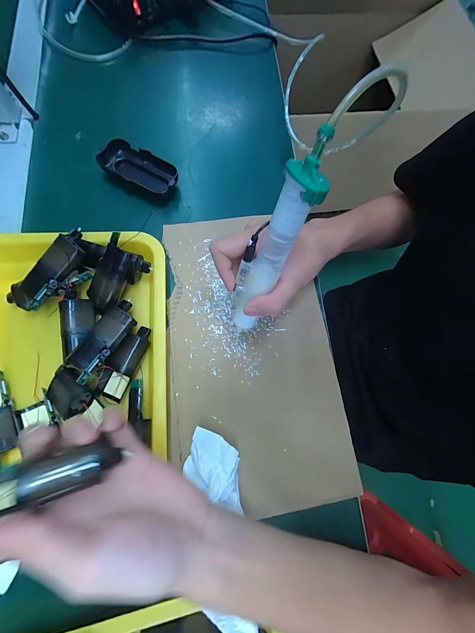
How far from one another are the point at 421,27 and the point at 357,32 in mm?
195

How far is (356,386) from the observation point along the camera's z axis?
14.92 inches

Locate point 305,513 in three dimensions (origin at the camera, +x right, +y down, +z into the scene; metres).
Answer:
(0.076, 0.219, 0.295)

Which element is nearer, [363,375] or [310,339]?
[310,339]

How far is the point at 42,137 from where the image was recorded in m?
0.398

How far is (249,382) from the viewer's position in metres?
0.322

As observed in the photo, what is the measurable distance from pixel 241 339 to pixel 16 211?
0.361m

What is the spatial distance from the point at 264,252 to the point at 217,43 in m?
0.510

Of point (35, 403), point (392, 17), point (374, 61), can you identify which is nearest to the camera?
point (35, 403)

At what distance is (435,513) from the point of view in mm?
1027

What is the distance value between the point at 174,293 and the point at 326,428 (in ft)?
0.816

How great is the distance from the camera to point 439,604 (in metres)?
0.217

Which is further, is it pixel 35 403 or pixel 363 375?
pixel 363 375

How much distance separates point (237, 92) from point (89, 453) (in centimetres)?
68.4

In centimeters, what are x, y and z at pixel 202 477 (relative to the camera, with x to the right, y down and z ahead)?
(-3.6, 16.7, 27.5)

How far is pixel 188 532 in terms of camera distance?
165 millimetres

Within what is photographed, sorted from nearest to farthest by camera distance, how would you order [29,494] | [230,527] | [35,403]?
[29,494] < [230,527] < [35,403]

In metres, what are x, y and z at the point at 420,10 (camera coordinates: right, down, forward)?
(0.525, -0.878, 0.761)

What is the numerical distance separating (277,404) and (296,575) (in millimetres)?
152

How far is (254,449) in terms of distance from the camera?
12.01 inches

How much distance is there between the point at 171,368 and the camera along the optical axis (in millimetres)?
320

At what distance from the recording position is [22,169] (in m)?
0.384
